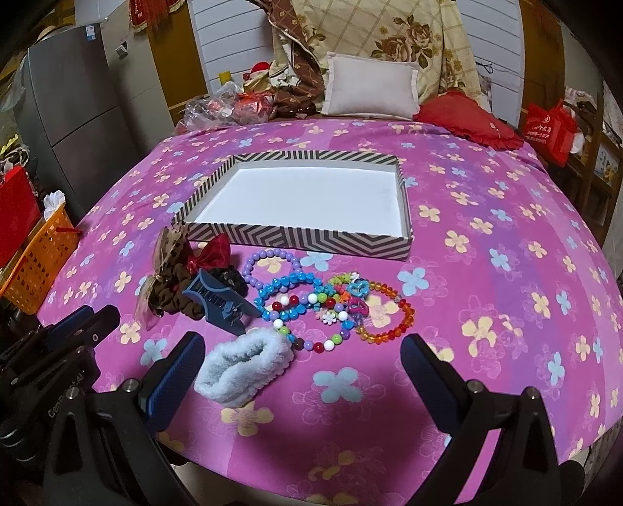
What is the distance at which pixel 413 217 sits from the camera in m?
0.311

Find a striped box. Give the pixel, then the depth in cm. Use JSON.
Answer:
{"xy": [312, 238], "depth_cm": 26.9}

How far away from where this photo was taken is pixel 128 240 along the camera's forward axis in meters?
0.376

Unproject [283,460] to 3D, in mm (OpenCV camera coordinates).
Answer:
(-14, 156, 145)

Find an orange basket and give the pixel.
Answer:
(39, 253)

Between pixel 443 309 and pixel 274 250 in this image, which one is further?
pixel 274 250

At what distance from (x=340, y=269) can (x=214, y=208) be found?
0.251m

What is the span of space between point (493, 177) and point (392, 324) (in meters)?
0.454

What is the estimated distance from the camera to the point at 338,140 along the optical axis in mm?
495

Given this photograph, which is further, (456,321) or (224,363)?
(456,321)

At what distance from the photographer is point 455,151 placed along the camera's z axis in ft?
1.522

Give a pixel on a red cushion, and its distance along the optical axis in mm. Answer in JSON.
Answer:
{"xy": [467, 121], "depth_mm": 527}

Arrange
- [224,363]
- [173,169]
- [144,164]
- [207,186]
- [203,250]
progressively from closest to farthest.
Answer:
[224,363], [203,250], [207,186], [173,169], [144,164]

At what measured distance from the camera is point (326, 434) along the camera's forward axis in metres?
0.157

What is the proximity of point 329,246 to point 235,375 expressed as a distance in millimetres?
174

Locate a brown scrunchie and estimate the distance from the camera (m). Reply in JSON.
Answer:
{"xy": [170, 299], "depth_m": 0.246}

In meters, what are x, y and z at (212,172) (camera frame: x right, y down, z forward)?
(-0.207, -0.221, 0.502)

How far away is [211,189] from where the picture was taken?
399mm

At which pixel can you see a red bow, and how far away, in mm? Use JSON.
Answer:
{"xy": [212, 249], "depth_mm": 264}

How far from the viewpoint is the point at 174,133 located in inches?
35.76

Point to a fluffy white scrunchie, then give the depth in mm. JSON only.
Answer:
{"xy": [244, 365], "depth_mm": 163}

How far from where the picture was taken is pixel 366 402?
0.557 ft

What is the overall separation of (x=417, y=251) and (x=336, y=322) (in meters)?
0.138
